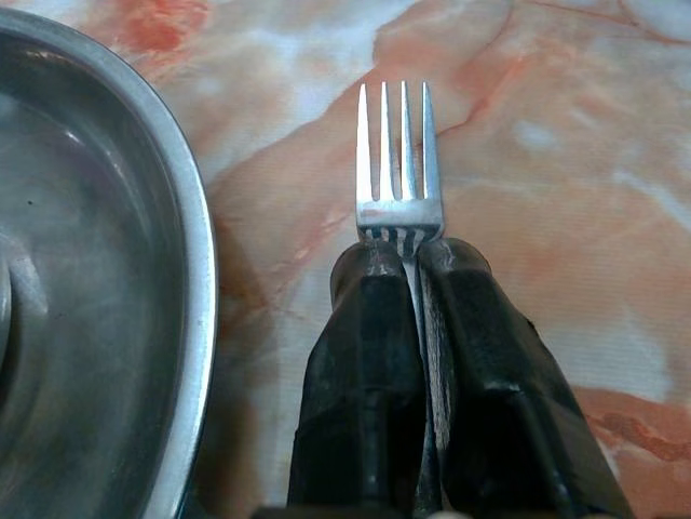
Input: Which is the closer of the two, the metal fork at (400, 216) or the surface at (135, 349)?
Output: The surface at (135, 349), by the look of it.
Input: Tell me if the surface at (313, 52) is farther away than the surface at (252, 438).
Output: Yes
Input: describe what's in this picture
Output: Two black gripper fingers are at a silver four-tined fork on an orange and white marbled surface, with part of a round metal container on the left.
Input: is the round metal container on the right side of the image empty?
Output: The round metal container is on the left side, not the right, and part of something metallic shows at the image edge inside it.
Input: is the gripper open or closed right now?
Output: The black fingers look nearly closed, with only a narrow gap between them.
